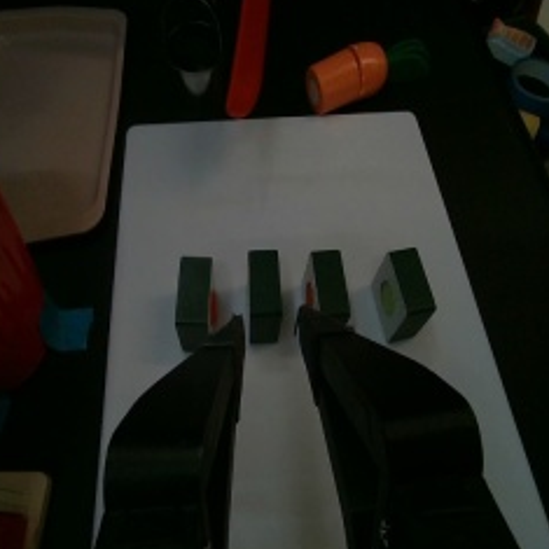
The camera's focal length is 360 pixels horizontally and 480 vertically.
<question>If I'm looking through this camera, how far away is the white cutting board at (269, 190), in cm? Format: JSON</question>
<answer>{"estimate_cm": 28.7}</answer>
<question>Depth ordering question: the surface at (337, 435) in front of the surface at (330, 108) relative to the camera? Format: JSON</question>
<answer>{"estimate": true}</answer>
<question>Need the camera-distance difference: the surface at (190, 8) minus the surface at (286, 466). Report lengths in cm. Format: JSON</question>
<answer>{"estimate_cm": 14.8}</answer>
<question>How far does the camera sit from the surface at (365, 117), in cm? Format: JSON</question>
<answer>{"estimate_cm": 32.4}</answer>
